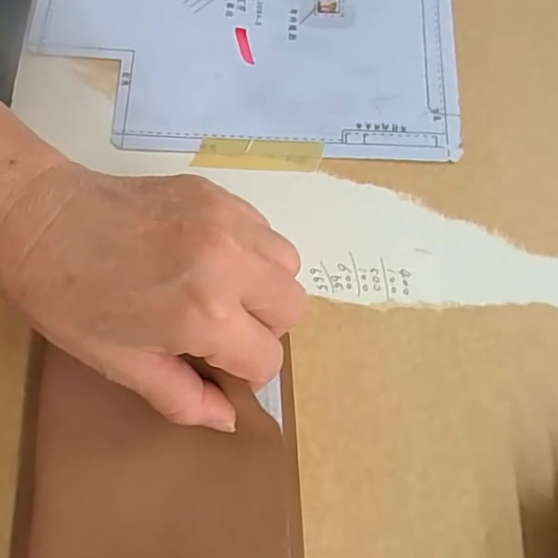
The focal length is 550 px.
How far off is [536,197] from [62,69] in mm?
271

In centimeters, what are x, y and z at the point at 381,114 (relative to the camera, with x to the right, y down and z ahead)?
(5.7, -9.2, 30.0)

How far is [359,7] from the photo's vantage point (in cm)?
31.6

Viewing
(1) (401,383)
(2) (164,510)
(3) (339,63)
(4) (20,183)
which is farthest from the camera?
(3) (339,63)

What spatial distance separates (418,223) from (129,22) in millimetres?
202

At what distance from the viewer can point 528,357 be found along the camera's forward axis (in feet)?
0.915

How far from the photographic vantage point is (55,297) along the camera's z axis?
195 millimetres

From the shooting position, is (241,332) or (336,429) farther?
(336,429)

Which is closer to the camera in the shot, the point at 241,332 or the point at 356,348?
the point at 241,332

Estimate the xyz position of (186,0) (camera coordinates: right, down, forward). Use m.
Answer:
(-0.055, -0.166, 0.309)

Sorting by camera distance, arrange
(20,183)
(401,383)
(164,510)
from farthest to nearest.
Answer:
1. (401,383)
2. (164,510)
3. (20,183)

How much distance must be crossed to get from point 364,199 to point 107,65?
0.163 metres

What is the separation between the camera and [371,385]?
0.273 m

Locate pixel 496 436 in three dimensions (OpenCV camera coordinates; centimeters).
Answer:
(10.1, 7.1, 27.0)

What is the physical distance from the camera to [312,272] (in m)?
0.282

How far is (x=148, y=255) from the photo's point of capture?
19.6 centimetres

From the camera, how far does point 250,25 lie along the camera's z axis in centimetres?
31.0

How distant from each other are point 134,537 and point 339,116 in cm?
22.4

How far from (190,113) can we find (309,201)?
0.082 meters

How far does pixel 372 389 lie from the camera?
0.273 metres

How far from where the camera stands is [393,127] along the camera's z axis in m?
0.301

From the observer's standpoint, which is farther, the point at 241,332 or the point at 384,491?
the point at 384,491

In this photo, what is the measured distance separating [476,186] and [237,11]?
172 mm
